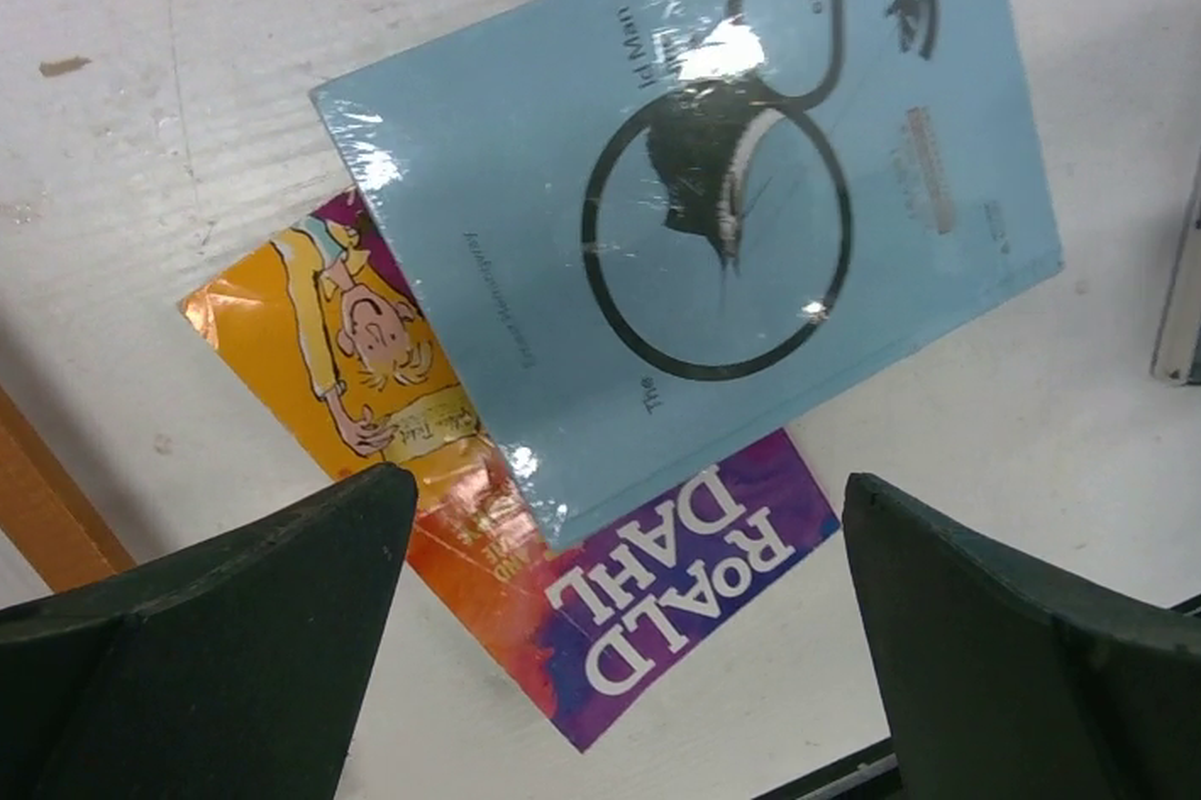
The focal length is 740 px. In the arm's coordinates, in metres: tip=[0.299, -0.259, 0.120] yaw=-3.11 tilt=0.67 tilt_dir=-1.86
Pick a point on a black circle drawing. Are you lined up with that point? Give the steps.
Black circle drawing: pixel (705, 122)
Going straight down, the gripper lands at: (572, 395)
Gap right in the picture ≈ 0.042 m
Gap up in the picture ≈ 0.080 m
Picture right, in the arm's axes = (cos(yaw), sin(yaw)) = (cos(-3.11), sin(-3.11)) = (-1.000, -0.032)
Picture up, in the arm's axes = (-sin(yaw), cos(yaw)) = (0.032, -1.000)
Move = gap right × picture right + gap up × picture up = 0.042 × (-1.000, -0.032) + 0.080 × (0.032, -1.000) = (-0.039, -0.081) m
New position = tip + move = (0.299, -0.259) + (-0.039, -0.081) = (0.260, -0.340) m
Distance to move = √((-0.039)² + (-0.081)²) = 0.090 m
Lined up (within 0.02 m)? 0.090 ≥ 0.02, so no
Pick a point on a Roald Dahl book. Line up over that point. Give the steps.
Roald Dahl book: pixel (586, 617)
Going straight down, the gripper lands at: (572, 395)
Gap right in the picture ≈ 0.004 m
Gap up in the picture ≈ -0.083 m
Picture right, in the arm's axes = (cos(yaw), sin(yaw)) = (cos(-3.11), sin(-3.11)) = (-1.000, -0.032)
Picture up, in the arm's axes = (-sin(yaw), cos(yaw)) = (0.032, -1.000)
Move = gap right × picture right + gap up × picture up = 0.004 × (-1.000, -0.032) + (-0.083) × (0.032, -1.000) = (-0.007, 0.083) m
New position = tip + move = (0.299, -0.259) + (-0.007, 0.083) = (0.292, -0.176) m
Distance to move = √((-0.007)² + 0.083²) = 0.083 m
Lined up before moving (within 0.02 m)? 0.083 ≥ 0.02, so no
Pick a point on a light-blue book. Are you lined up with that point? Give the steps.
Light-blue book: pixel (700, 180)
Going straight down, the gripper lands at: (572, 395)
Gap right in the picture ≈ 0.040 m
Gap up in the picture ≈ 0.064 m
Picture right, in the arm's axes = (cos(yaw), sin(yaw)) = (cos(-3.11), sin(-3.11)) = (-1.000, -0.032)
Picture up, in the arm's axes = (-sin(yaw), cos(yaw)) = (0.032, -1.000)
Move = gap right × picture right + gap up × picture up = 0.040 × (-1.000, -0.032) + 0.064 × (0.032, -1.000) = (-0.038, -0.065) m
New position = tip + move = (0.299, -0.259) + (-0.038, -0.065) = (0.261, -0.324) m
Distance to move = √((-0.038)² + (-0.065)²) = 0.075 m
Lined up (within 0.02 m)? 0.075 ≥ 0.02, so no
